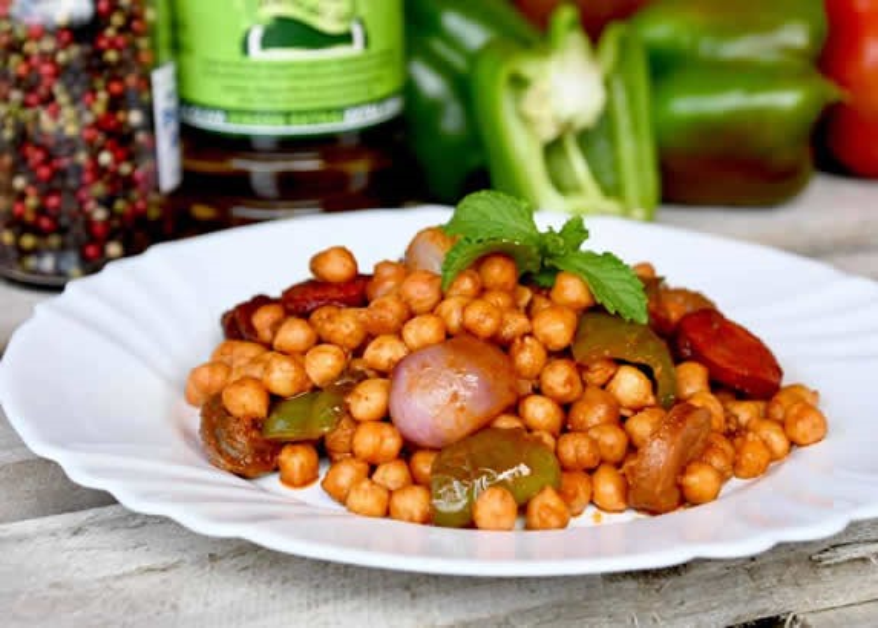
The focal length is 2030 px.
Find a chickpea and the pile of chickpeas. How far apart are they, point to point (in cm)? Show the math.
Chickpea: at (592, 409), depth ≈ 54.7 cm
Pile of chickpeas: at (546, 394), depth ≈ 55.2 cm
Difference across the image ≈ 1.3 cm
Depth difference = 55.2 − 54.7 = 0.5 cm
Total distance = √(difference across the image² + depth difference²) = √(1.3² + 0.5²) = 1.4 cm
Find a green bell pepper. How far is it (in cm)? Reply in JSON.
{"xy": [569, 120], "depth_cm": 77.1}
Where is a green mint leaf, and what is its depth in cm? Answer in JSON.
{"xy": [494, 219], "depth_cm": 56.7}
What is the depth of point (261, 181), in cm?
74.1
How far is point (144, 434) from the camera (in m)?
0.543
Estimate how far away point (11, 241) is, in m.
0.697
